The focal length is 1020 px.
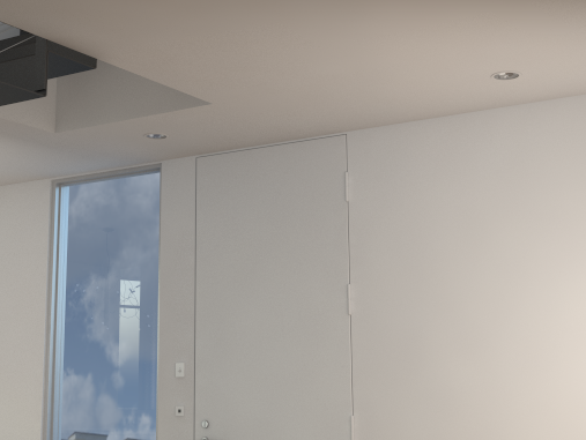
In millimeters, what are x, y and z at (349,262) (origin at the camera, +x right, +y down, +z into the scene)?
(264, 198, 4782)

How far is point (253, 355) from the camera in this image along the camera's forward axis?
4985 mm

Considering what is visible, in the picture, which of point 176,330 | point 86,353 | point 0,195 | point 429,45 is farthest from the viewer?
point 0,195

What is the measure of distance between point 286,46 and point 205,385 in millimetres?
2085

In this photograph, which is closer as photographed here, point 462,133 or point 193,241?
point 462,133

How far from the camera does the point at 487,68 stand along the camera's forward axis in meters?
3.93

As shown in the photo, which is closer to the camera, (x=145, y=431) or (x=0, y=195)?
(x=145, y=431)

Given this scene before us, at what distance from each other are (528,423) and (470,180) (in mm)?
1064

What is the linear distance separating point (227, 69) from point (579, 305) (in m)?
1.72

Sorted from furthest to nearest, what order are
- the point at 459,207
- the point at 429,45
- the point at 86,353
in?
the point at 86,353, the point at 459,207, the point at 429,45

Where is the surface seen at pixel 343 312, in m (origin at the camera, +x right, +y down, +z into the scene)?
(0.24, 0.43, 4.76)

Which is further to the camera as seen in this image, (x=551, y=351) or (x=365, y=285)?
(x=365, y=285)

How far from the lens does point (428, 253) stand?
180 inches

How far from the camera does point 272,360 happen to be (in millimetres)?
4926

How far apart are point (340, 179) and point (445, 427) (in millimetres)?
1245

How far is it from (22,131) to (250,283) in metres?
1.31

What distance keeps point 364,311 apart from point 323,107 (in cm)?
96

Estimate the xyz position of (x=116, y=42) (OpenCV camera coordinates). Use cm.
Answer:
(-62, -63, 359)

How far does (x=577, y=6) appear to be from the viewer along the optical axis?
3289 mm

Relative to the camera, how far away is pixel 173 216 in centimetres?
536

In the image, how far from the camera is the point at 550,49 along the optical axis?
3709mm

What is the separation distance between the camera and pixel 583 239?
4.22 m

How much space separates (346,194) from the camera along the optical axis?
4824 mm
